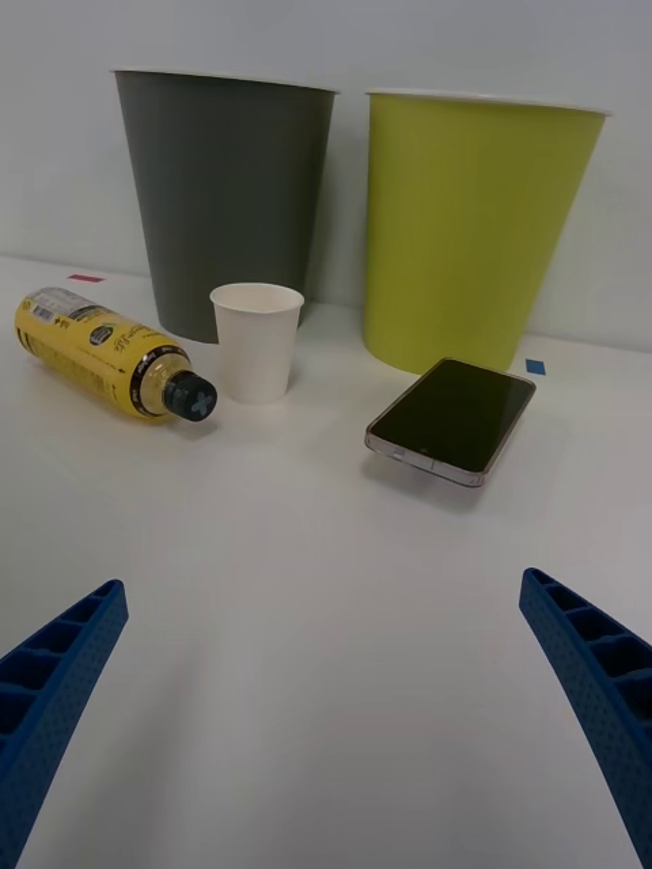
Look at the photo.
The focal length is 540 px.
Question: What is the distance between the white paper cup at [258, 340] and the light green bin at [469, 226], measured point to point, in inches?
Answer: Roughly 7.7 in

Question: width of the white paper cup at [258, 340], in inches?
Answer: Roughly 2.3 in

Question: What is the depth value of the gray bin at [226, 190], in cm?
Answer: Roughly 45.6 cm

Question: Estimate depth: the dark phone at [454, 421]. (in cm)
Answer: Roughly 35.7 cm

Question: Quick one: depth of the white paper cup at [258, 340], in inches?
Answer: Roughly 15.7 in

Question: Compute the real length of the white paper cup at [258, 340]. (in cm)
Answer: Roughly 10.2 cm

